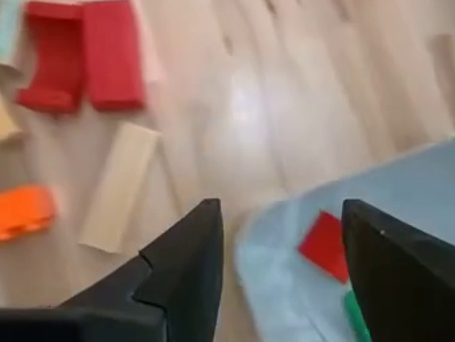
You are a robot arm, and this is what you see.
> Assuming x increases rightward, does the red block at (111, 28) have a smaller x-coordinate than the image's centre pixel?
yes
> Suppose the picture is shown in a mirror. Does the red block at (111, 28) then appear on the right?
yes
